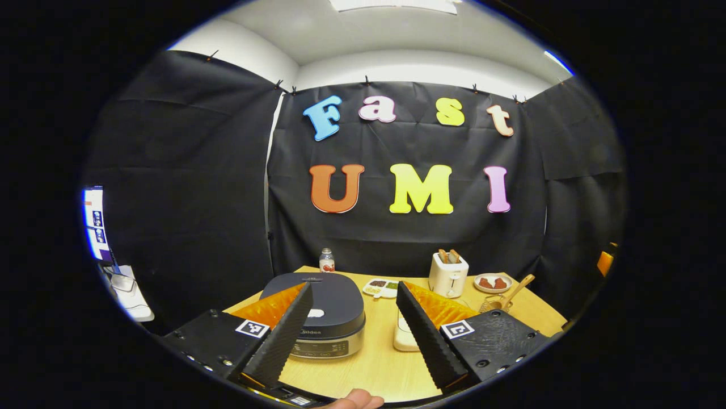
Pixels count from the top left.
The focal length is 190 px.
Pixel (272, 181) vs pixel (488, 251), which is nearer the lens? Answer: pixel (488, 251)
Estimate the camera's range to pixel (381, 288). In centimetres, please. Answer: 65.7
camera to pixel (308, 168) distance pls
In centimetres, please. Answer: 95.8
Please report the distance between the lens and pixel (309, 304). In centimetres, please. Answer: 12.5
Estimate depth: pixel (343, 100). In centimetres, please. Answer: 94.3
How far apart are pixel (272, 181) and pixel (325, 204) in real space, point to point? In centimetres, please. Answer: 36.5
What's the distance to pixel (325, 204) from the camera position? In centimetres, please. Answer: 93.2
